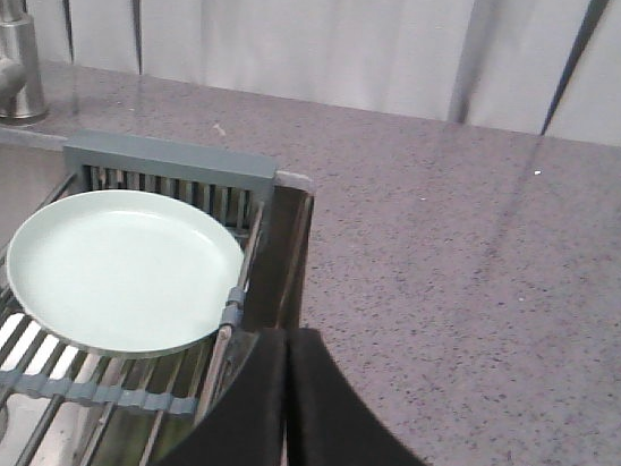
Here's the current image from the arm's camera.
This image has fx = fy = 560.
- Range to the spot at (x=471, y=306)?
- roughly 0.392 m
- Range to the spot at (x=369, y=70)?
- roughly 0.635 m
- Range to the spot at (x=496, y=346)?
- roughly 0.363 m
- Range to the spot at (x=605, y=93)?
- roughly 0.621 m
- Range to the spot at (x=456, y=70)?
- roughly 0.624 m
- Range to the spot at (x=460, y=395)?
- roughly 0.326 m
